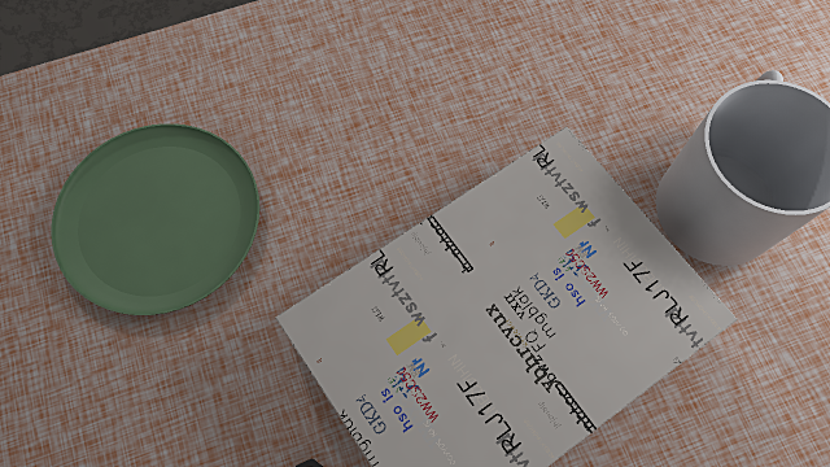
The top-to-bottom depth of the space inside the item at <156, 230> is 0.3 inches.
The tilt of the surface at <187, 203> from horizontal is 0 degrees.
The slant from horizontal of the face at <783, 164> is 89 degrees.
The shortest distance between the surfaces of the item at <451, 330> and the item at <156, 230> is 2.3 inches.
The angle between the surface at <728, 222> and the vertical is 1 degree.
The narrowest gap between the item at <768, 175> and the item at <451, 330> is 1.1 inches.
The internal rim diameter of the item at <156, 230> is 5.8 inches.
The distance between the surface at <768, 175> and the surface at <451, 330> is 10.8 inches.
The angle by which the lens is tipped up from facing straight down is 21 degrees.
